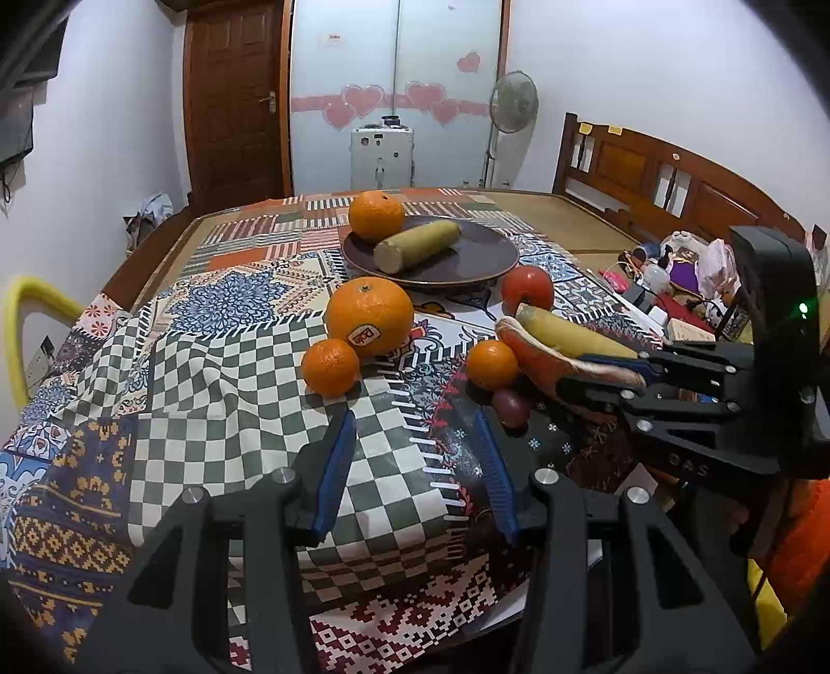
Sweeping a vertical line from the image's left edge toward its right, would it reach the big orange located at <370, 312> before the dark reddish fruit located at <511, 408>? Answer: yes
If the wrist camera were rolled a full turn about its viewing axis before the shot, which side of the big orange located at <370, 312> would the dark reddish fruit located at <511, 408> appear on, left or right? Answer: right
